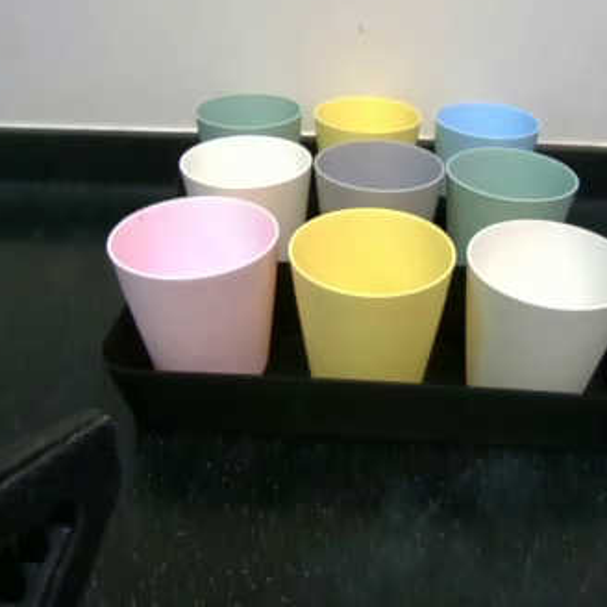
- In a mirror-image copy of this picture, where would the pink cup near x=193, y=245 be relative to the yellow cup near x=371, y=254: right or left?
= right
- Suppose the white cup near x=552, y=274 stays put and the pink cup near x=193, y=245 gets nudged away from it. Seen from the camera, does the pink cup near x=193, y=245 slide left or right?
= left
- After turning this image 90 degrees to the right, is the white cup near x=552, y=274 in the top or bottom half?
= bottom
